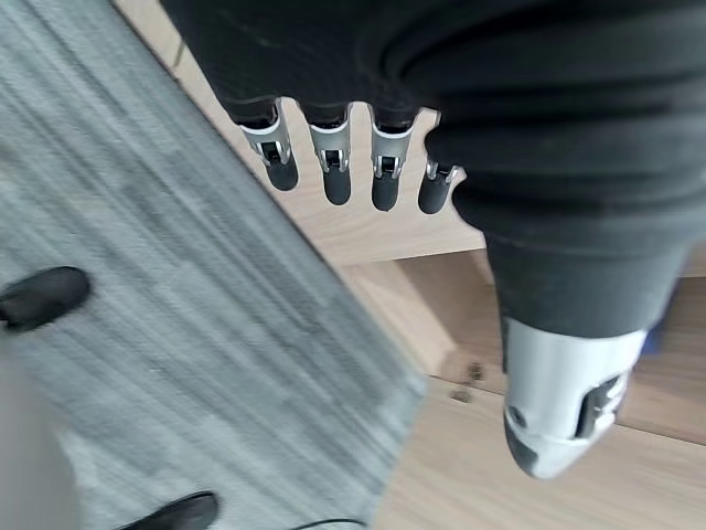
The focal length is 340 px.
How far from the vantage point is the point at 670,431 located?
1.689 ft

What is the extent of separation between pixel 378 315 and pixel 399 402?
0.240m

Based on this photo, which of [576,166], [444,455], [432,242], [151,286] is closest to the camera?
[576,166]

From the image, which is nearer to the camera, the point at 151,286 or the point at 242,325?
the point at 151,286

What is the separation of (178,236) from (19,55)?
0.319m

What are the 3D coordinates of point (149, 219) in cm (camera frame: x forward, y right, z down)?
(57.1, -34.3, -10.7)

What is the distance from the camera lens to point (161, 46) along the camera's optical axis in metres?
0.548

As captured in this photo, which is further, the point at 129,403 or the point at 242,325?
the point at 242,325

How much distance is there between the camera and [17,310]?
18.34 inches

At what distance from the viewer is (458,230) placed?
0.451 m

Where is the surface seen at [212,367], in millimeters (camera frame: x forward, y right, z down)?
(620, -262, 146)

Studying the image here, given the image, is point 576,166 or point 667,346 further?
point 667,346

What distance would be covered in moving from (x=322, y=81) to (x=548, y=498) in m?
0.702

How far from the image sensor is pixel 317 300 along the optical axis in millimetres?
746

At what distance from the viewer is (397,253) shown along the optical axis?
575 mm

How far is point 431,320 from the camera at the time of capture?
857mm

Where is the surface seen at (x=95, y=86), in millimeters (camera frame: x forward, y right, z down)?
(532, -404, -303)

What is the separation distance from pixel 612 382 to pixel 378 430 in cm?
83.1

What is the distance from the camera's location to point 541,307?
64 mm

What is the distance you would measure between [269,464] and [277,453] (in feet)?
0.075

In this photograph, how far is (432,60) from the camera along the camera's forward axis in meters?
0.054

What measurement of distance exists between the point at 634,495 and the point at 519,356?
622mm

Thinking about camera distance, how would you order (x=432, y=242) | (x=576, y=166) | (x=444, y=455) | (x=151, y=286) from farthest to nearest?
(x=444, y=455) → (x=151, y=286) → (x=432, y=242) → (x=576, y=166)
